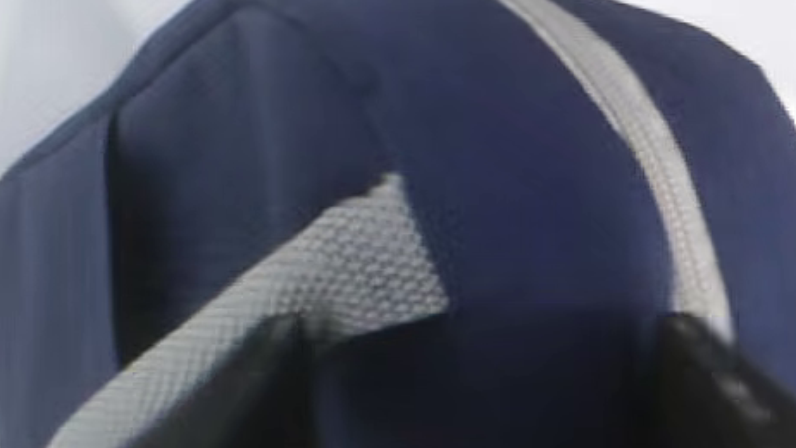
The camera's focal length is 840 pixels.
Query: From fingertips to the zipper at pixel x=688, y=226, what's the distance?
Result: Roughly 0.036 metres.
